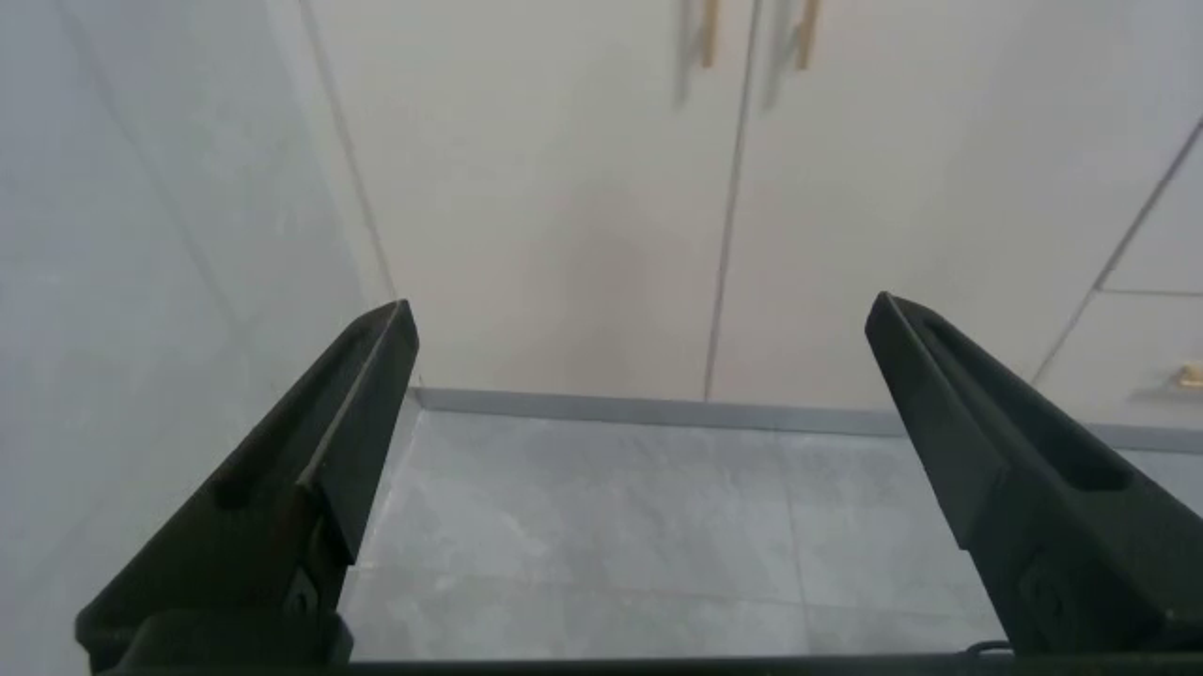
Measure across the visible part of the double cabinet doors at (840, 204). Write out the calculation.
Actual span: about 81.2 cm
Edges: (369, 204), (1140, 204)
Span in pixels = 1140 - 369 = 771 px
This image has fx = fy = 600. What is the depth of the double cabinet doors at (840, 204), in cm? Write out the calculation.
Depth = focal length * actual span / span in pixels = 600 * 81.2 / 771 = 63.2 cm
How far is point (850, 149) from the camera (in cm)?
58.5
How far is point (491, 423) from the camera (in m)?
0.934
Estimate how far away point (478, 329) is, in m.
0.782
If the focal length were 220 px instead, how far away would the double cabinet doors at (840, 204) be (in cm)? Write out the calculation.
Depth = focal length * actual span / span in pixels = 220 * 81.2 / 771 = 23.2 cm
